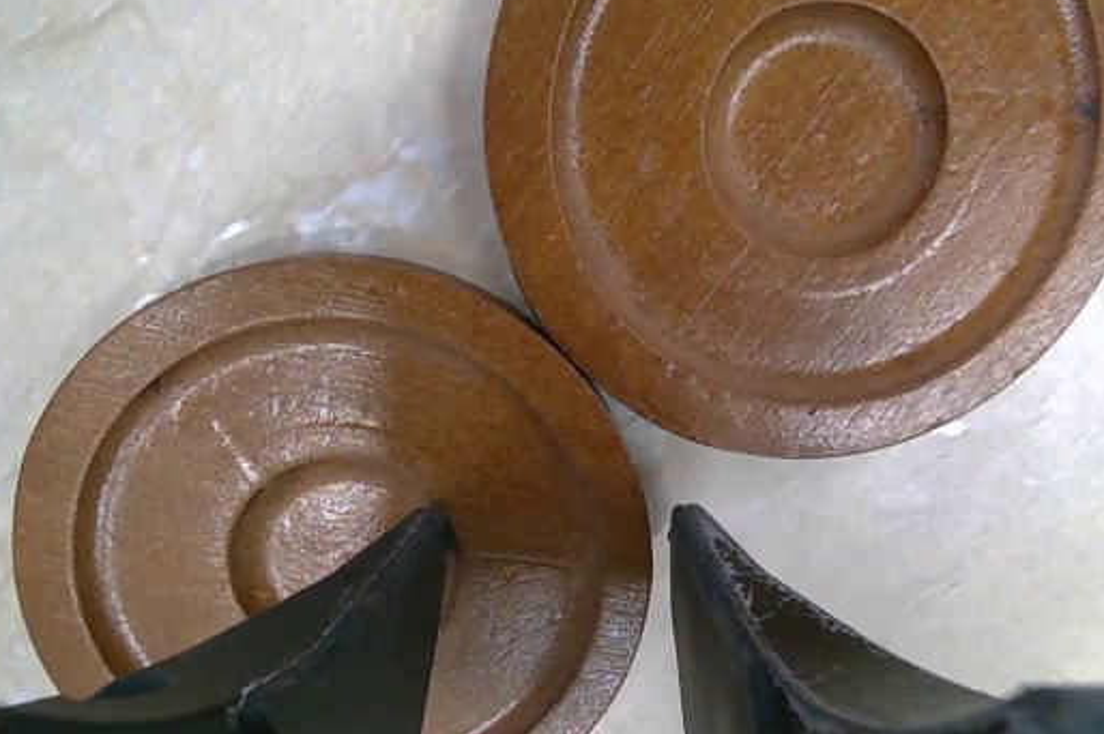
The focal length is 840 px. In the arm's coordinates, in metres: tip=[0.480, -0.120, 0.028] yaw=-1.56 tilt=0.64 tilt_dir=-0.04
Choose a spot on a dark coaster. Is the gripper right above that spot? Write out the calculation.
Dark coaster: pixel (325, 529)
Where the gripper would land: (557, 517)
Error right in the picture ≈ -0.041 m
Error up in the picture ≈ -0.002 m
Picture right, in the arm's axes = (cos(yaw), sin(yaw)) = (cos(-1.56), sin(-1.56)) = (0.011, -1.000)
Picture up, in the arm's axes = (-sin(yaw), cos(yaw)) = (1.000, 0.011)
Move = error right × picture right + error up × picture up = -0.041 × (0.011, -1.000) + (-0.002) × (1.000, 0.011) = (-0.002, 0.041) m
New position = tip + move = (0.480, -0.120) + (-0.002, 0.041) = (0.478, -0.079) m
Length of the move = √((-0.002)² + 0.041²) = 0.041 m
Lined up (within 0.02 m)? 0.041 ≥ 0.02, so no
